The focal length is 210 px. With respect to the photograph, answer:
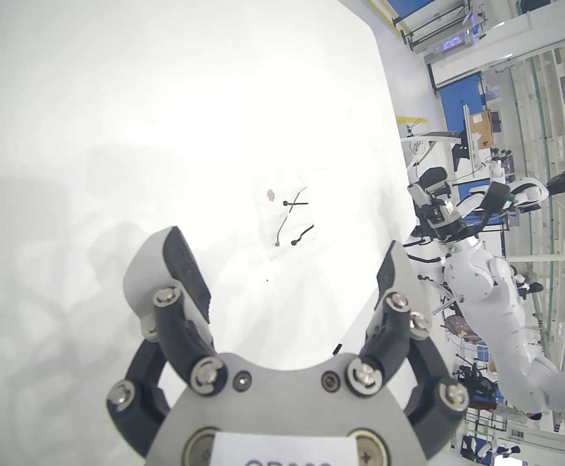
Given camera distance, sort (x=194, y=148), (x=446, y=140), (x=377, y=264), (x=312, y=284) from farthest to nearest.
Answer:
(x=446, y=140), (x=377, y=264), (x=312, y=284), (x=194, y=148)

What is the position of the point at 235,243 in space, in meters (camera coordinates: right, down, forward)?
(-0.052, 0.010, 0.209)

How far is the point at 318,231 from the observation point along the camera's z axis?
30.7 centimetres

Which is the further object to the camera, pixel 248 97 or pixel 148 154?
pixel 248 97

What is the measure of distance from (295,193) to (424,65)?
6.688 meters

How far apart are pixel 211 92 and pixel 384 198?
427 millimetres

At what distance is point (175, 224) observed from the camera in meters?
0.170

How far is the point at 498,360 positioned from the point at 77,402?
2.344 ft

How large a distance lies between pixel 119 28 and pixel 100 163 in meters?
0.111

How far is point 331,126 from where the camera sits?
35.6cm

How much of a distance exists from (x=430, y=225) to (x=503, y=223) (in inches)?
223.45

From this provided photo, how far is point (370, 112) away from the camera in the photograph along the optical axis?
1.575 feet

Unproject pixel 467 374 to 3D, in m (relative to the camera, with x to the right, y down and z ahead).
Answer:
(3.685, 2.930, 4.018)

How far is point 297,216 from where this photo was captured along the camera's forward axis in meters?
0.279

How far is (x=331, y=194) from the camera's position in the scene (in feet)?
1.115

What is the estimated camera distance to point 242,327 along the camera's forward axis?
0.206 metres

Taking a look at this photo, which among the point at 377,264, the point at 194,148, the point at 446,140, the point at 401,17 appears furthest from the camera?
the point at 401,17

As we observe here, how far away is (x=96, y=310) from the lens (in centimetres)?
12.8

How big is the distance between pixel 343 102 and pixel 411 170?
3020 millimetres

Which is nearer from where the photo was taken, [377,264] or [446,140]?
[377,264]

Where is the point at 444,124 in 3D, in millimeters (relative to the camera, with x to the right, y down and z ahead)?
(3943, -2746, 5113)

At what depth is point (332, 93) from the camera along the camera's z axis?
0.367 m

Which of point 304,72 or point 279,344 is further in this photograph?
point 304,72
